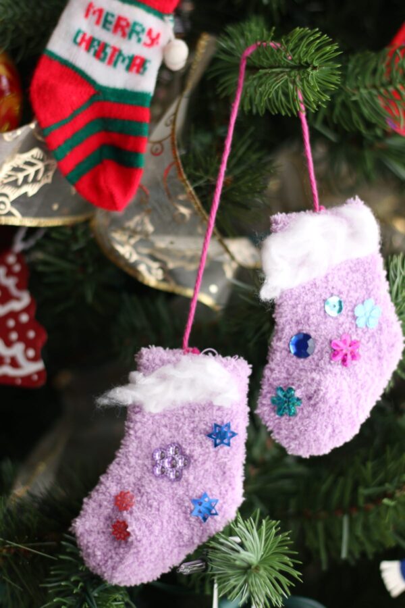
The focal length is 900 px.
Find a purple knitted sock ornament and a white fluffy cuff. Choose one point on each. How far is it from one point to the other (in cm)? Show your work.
Purple knitted sock ornament: pixel (170, 450), depth ≈ 32.5 cm
White fluffy cuff: pixel (177, 386), depth ≈ 32.5 cm
Gap across the image ≈ 2.3 cm
Depth gap = 32.5 - 32.5 = 0.0 cm
Straight-line distance = √(gap across the image² + depth gap²) = √(2.3² + 0.0²) = 2.3 cm
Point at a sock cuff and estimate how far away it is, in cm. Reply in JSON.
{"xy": [315, 244], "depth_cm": 33.7}
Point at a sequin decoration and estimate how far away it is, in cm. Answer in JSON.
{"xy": [169, 462], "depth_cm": 32.4}
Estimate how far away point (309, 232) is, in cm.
33.8
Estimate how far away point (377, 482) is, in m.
0.38
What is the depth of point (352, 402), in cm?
33.4
